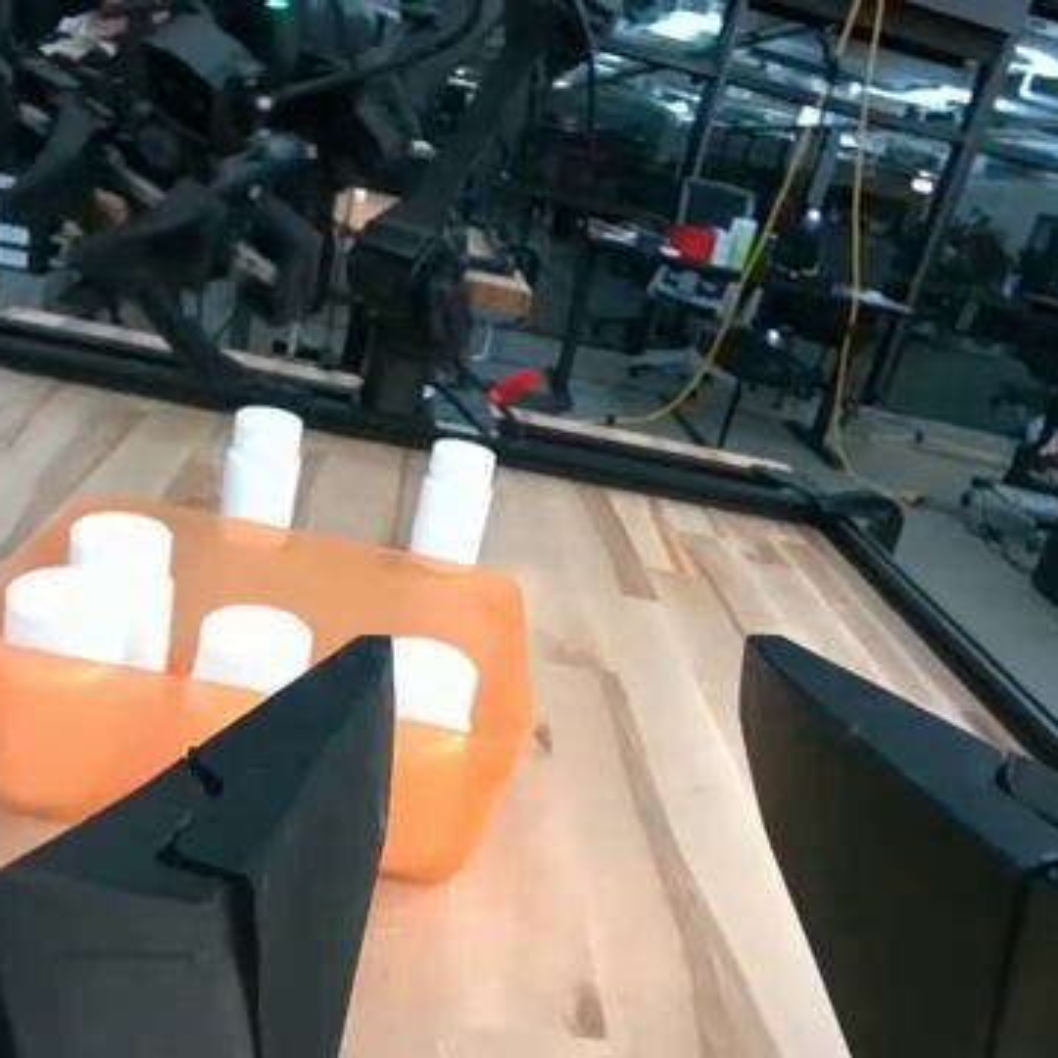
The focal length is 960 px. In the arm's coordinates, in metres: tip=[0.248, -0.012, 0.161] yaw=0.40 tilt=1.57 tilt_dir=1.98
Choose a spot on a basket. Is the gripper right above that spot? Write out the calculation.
Basket: at (451, 792)
Spot straight below the gripper: below the image
Error right in the image ≈ -0.002 m
Error up in the image ≈ 0.163 m
Image right, in the arm's axes = (cos(yaw), sin(yaw)) = (cos(0.40), sin(0.40)) = (0.921, 0.389)
Image up, in the arm's axes = (-sin(yaw), cos(yaw)) = (-0.389, 0.921)
Move = error right × image right + error up × image up = -0.002 × (0.921, 0.389) + 0.163 × (-0.389, 0.921) = (-0.065, 0.149) m
Target = tip + move = (0.248, -0.012) + (-0.065, 0.149) = (0.183, 0.137) m
Length of the move = √((-0.065)² + 0.149²) = 0.163 m
Lined up (within 0.02 m)? 0.163 ≥ 0.02, so no
